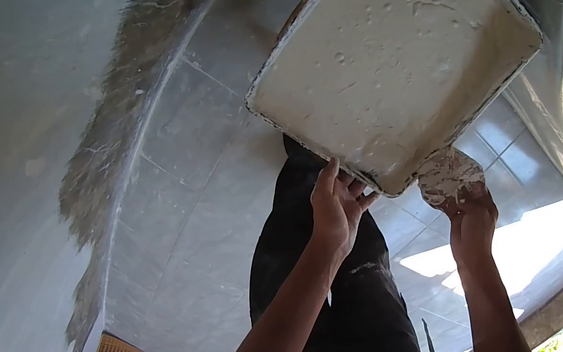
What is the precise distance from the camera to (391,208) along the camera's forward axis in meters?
1.067

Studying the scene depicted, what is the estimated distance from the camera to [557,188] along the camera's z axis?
2.861ft

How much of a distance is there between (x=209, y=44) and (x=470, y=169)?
2.624 feet

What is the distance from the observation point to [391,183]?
44.8 centimetres

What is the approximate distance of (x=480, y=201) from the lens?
363 millimetres

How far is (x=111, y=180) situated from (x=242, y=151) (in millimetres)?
503

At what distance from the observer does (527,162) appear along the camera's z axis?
0.872m

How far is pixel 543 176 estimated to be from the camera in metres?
0.872

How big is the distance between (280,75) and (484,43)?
30.4 centimetres

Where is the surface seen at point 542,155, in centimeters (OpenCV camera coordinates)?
(102.1, -9.7, 83.6)

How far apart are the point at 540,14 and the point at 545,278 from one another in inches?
68.97

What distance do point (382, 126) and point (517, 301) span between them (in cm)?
175.0

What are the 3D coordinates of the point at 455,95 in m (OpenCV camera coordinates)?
(0.247, -0.123, 0.366)

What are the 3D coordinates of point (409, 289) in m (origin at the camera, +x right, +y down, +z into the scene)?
(0.607, 0.565, 1.275)

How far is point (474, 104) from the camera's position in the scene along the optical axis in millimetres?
368

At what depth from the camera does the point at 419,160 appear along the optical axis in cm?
41.8

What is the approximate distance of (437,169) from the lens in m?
0.392

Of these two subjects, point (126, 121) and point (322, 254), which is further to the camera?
point (126, 121)

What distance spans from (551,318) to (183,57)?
96.26 inches
